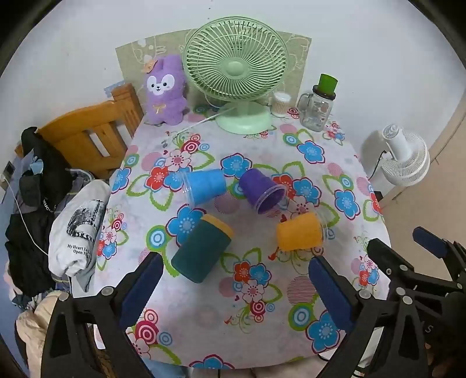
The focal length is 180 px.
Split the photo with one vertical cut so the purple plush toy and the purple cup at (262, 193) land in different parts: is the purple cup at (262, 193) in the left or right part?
Right
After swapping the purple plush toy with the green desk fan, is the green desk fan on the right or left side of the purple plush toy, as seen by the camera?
Left
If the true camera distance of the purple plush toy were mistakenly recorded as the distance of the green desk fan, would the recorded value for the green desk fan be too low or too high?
Too high
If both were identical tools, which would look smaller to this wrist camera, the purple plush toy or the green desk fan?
The purple plush toy
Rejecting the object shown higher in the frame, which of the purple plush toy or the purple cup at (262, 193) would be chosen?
The purple cup
